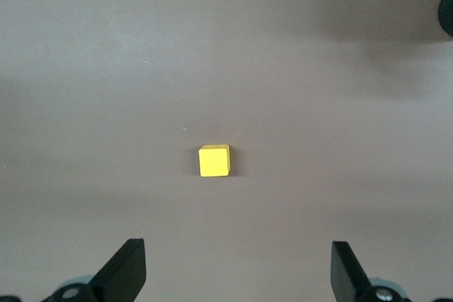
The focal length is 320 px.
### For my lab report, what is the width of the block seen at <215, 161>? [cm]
5.4

